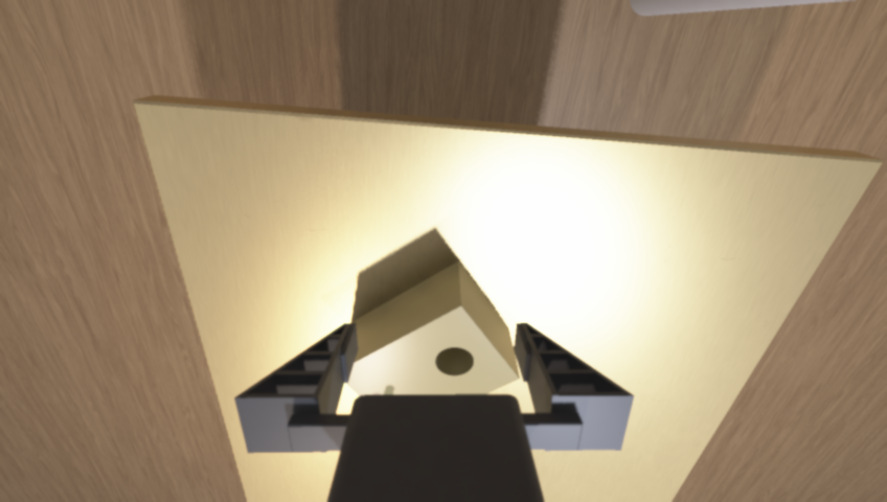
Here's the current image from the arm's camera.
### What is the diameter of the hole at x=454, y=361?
3.1 cm

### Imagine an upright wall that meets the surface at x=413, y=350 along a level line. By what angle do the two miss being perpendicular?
0°

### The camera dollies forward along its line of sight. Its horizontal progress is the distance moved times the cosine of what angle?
61°

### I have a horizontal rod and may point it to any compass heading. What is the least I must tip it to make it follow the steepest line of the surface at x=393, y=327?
90°

